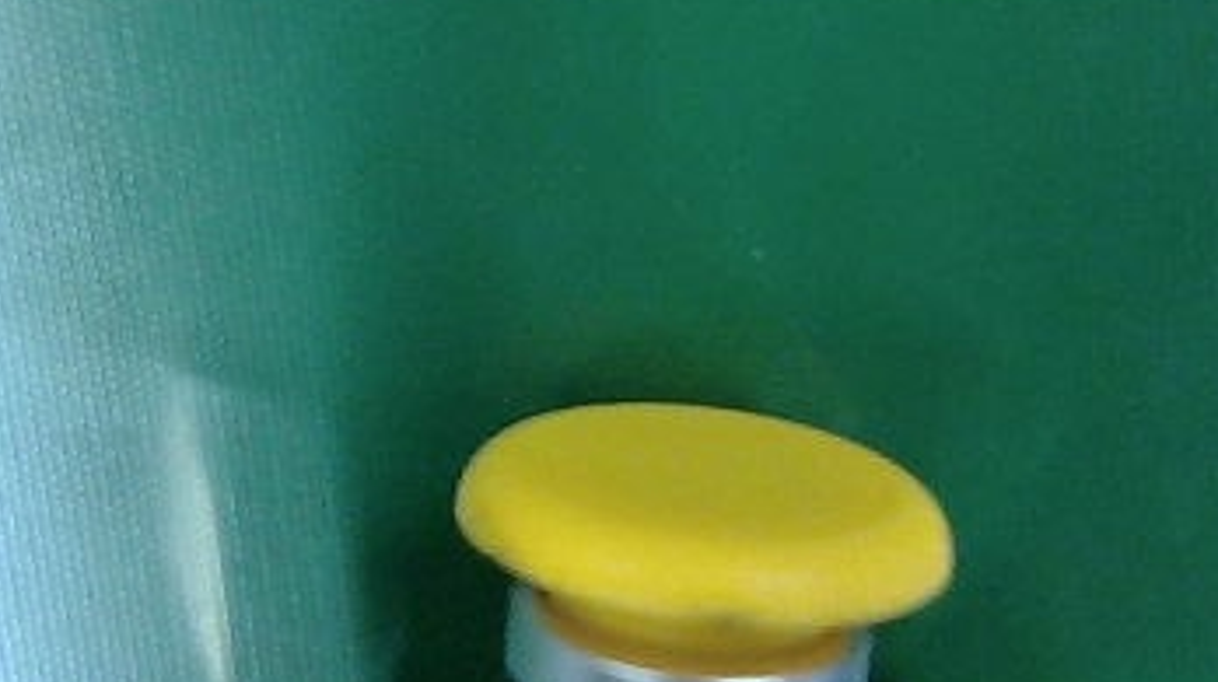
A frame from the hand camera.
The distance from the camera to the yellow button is 4.9 inches.
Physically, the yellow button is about 1.5 inches in length.
